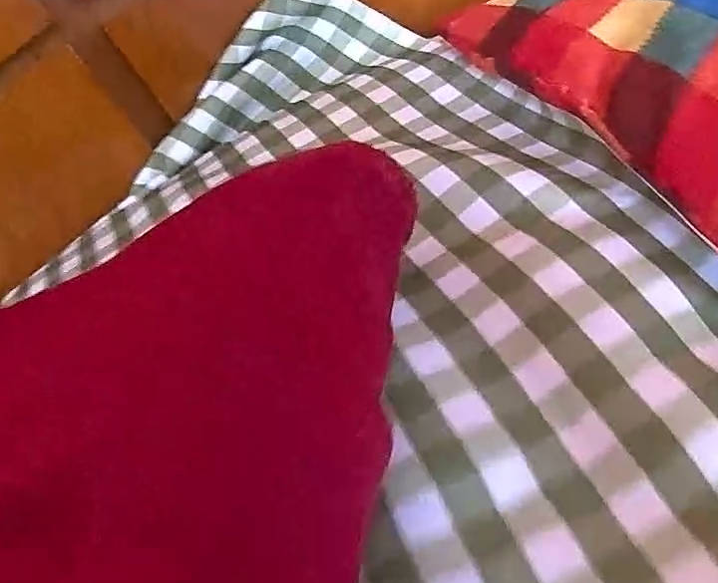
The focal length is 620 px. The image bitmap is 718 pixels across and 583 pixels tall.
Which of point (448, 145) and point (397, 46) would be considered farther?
point (397, 46)

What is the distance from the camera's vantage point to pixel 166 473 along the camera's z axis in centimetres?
14.6

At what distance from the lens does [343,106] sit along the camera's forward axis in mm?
380

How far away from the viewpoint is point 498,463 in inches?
6.66

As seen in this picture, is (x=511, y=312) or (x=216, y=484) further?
(x=511, y=312)

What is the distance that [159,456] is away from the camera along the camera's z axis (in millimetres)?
150

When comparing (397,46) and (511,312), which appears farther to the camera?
(397,46)

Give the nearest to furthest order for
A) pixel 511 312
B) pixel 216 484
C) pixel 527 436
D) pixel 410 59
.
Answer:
pixel 216 484 < pixel 527 436 < pixel 511 312 < pixel 410 59

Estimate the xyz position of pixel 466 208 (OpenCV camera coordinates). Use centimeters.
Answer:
(4.6, -3.6, 26.1)

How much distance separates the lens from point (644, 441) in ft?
0.520

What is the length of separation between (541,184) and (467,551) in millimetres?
159

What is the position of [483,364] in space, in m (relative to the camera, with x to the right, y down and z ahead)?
(0.040, 0.022, 0.198)

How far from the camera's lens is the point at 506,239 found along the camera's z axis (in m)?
0.238

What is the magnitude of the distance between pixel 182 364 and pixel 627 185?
184 mm

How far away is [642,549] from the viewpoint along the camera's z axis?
5.37 inches

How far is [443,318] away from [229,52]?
0.308 meters

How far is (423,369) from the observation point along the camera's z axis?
0.674 feet

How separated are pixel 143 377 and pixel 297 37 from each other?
0.339 meters

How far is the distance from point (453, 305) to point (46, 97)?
353 mm

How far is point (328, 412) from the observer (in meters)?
0.160

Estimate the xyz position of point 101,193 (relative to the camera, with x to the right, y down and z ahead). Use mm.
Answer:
(-196, -84, 457)

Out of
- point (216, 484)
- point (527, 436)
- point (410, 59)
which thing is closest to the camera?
point (216, 484)

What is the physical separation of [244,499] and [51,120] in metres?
0.387
